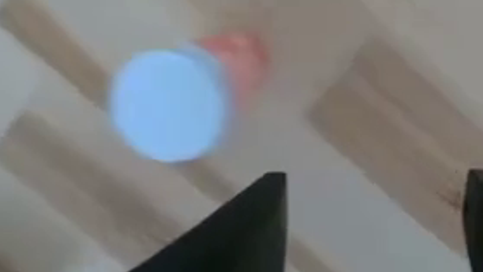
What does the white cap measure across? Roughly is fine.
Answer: around 1in
